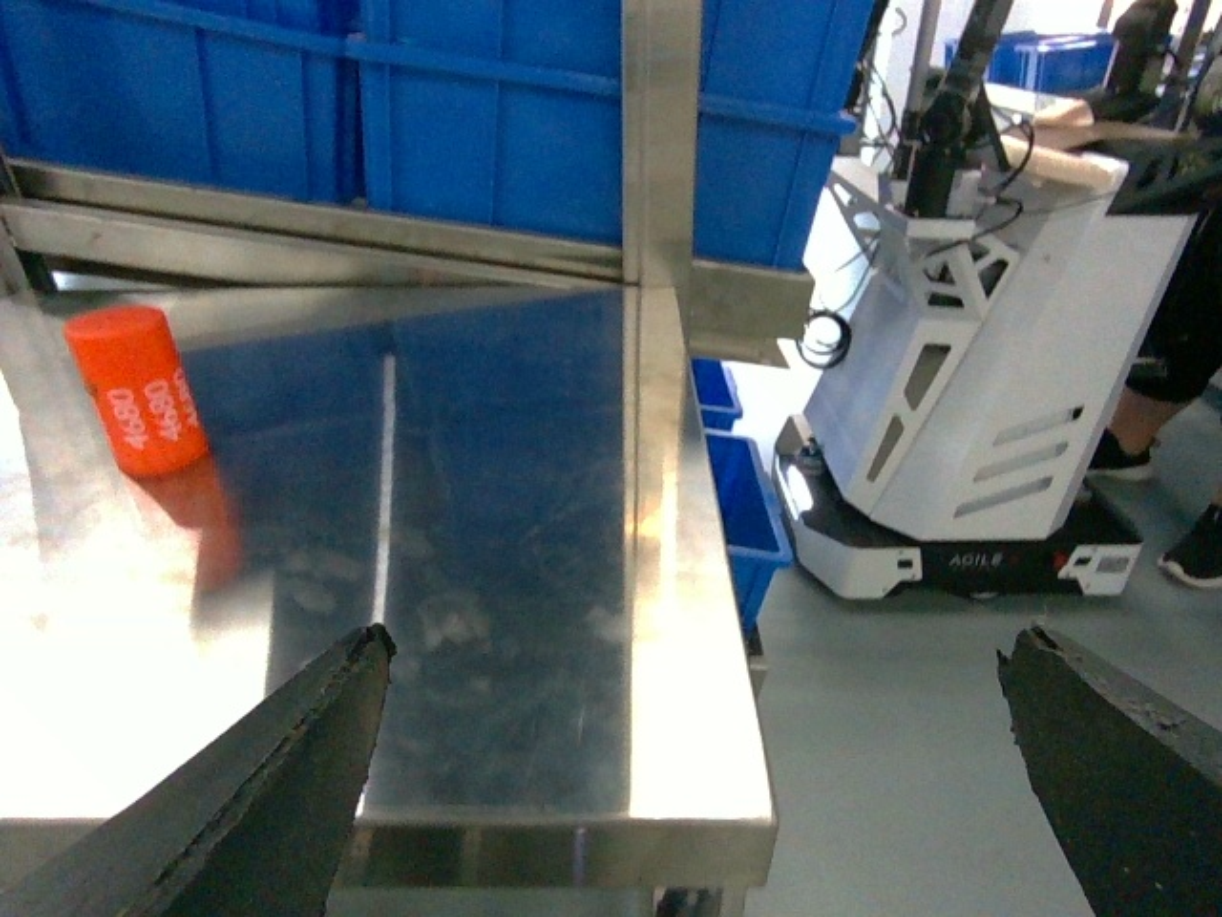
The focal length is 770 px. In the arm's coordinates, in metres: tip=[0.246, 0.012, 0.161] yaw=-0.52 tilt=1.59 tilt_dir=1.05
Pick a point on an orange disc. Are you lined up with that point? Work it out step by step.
Orange disc: at (125, 352)
Going straight down, the gripper lands: below the image
Error right in the image ≈ -0.270 m
Error up in the image ≈ 0.290 m
Image right, in the arm's axes = (cos(yaw), sin(yaw)) = (cos(-0.52), sin(-0.52)) = (0.868, -0.497)
Image up, in the arm's axes = (-sin(yaw), cos(yaw)) = (0.497, 0.868)
Move = error right × image right + error up × image up = -0.270 × (0.868, -0.497) + 0.290 × (0.497, 0.868) = (-0.090, 0.386) m
Goal = tip + move = (0.246, 0.012) + (-0.090, 0.386) = (0.156, 0.398) m
Distance to move = √((-0.090)² + 0.386²) = 0.396 m
Lined up (within 0.02 m)? 0.396 ≥ 0.02, so no
